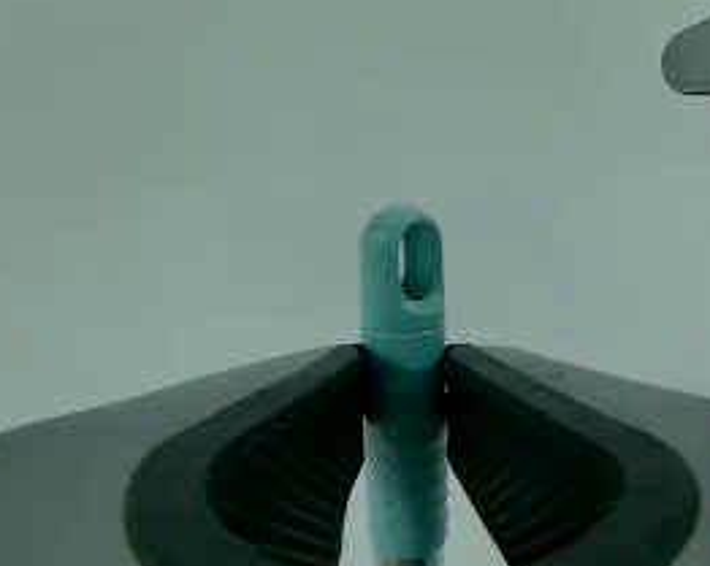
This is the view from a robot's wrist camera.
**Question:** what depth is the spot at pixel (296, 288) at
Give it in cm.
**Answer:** 24.3 centimetres

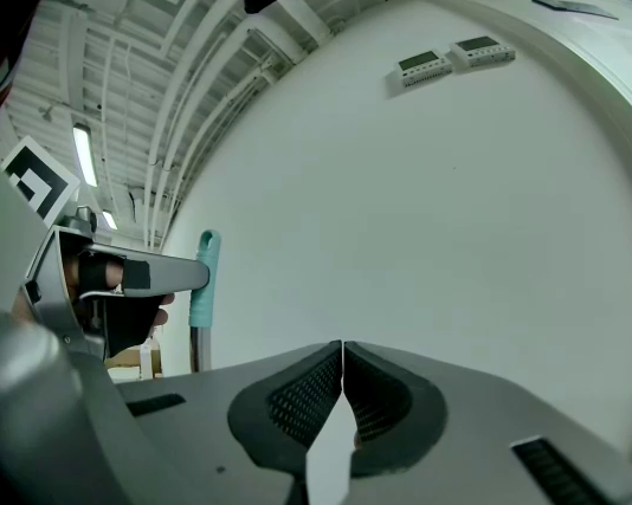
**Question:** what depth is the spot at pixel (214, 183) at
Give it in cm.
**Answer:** 83.5 centimetres

